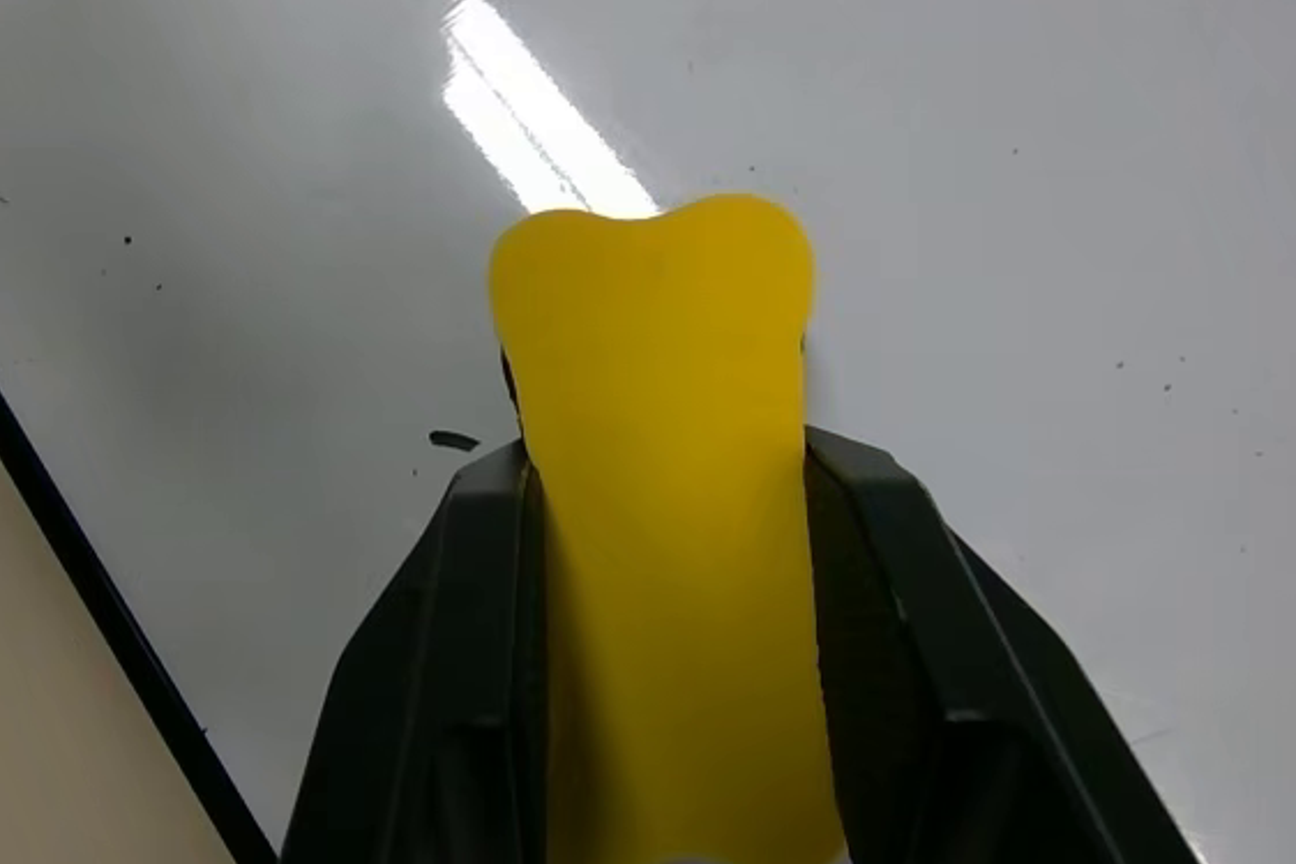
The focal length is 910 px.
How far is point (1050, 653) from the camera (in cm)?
6.6
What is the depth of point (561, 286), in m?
0.095
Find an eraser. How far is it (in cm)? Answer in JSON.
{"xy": [660, 501], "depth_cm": 8.7}
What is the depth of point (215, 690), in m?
0.113
